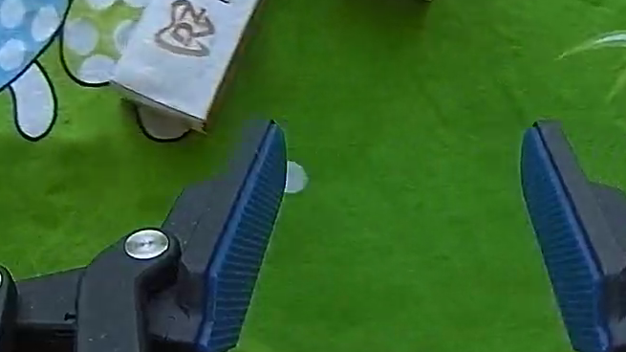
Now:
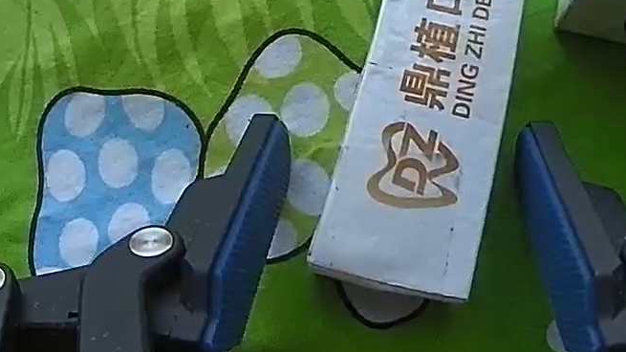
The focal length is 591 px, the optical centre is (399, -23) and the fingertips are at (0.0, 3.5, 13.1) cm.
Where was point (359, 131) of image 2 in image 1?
[157, 2]
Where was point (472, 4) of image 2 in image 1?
out of view
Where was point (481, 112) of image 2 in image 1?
[237, 2]
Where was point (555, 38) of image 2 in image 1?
out of view
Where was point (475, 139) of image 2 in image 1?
[230, 18]
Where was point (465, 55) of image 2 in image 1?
out of view
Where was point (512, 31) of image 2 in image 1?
out of view
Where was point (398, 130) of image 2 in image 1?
[181, 4]
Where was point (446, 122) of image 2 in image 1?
[213, 4]
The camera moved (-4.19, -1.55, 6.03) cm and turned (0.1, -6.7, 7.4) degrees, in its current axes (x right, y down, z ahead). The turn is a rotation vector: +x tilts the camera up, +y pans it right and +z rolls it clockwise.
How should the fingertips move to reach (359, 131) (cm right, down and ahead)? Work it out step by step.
Same point in image 1: (157, 2)
Lens distortion: too large to triangulate
Depth by eye ≈ 11.1 cm
Right of the camera = (x − centre x) × depth ÷ focal length = (359 − 399) × 11.1 ÷ 591 = -0.8 cm
Down from the camera = (y − centre y) × depth ÷ focal length = (131 − (-23)) × 11.1 ÷ 591 = 2.9 cm
From the fingertips = (right, down, depth) − fingertips = (-0.8, 2.9, 11.1) − (0.0, 3.5, 13.1) = (-0.8, -0.6, -2.0) cm
Would the fingertips close on that exact spot? maybe
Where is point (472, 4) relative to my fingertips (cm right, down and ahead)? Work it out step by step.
Same point in image 1: out of view, so can't triangulate
Depth by eye ≈ 12.7 cm
Right of the camera = (x − centre x) × depth ÷ focal length = (472 − 399) × 12.7 ÷ 591 = 1.6 cm
Down from the camera = (y − centre y) × depth ÷ focal length = (4 − (-23)) × 12.7 ÷ 591 = 0.6 cm
From the fingertips = (right, down, depth) − fingertips = (1.6, 0.6, 12.7) − (0.0, 3.5, 13.1) = (1.6, -2.9, -0.4) cm
Would the fingertips close on that exact spot? no
